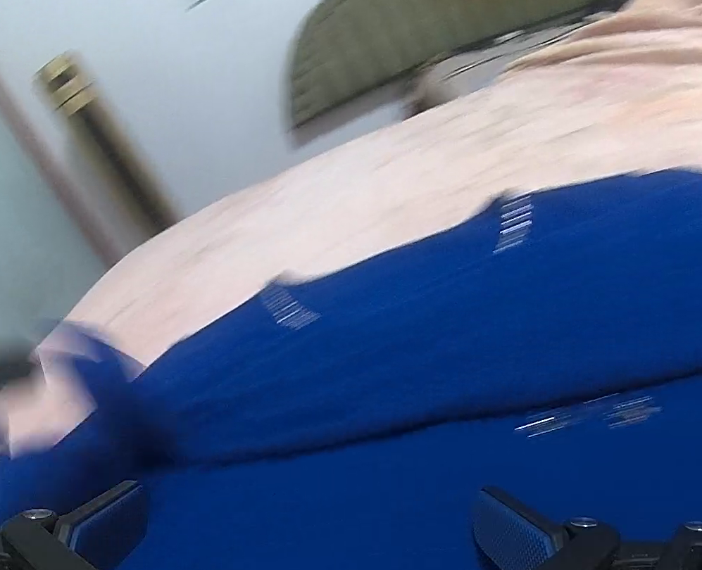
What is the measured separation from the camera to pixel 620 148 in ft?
1.157

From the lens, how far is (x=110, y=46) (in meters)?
1.410

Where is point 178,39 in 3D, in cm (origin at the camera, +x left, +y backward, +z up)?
(50.8, -141.5, 77.3)

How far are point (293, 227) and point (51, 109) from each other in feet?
4.729

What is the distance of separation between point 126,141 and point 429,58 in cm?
88.6

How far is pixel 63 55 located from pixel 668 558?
156.0 centimetres

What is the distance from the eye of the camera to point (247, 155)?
1.582 meters

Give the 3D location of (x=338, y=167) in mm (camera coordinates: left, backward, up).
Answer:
(15, -666, 154)

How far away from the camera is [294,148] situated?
1572mm

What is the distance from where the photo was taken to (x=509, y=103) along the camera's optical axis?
1.944 feet

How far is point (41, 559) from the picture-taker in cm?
6.2

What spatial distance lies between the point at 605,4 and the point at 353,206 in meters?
1.003

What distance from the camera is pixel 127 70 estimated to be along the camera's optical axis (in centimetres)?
144.7

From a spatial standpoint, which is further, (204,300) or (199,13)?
(199,13)

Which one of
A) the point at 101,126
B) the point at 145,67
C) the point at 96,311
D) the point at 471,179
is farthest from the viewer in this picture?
the point at 145,67

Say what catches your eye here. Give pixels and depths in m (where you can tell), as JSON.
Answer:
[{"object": "brass-coloured post", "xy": [90, 111], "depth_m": 1.241}, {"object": "sheet", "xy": [639, 103], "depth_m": 0.410}, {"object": "garment", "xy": [464, 385]}]

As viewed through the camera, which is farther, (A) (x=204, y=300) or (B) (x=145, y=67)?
(B) (x=145, y=67)

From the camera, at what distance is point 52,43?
4.535ft
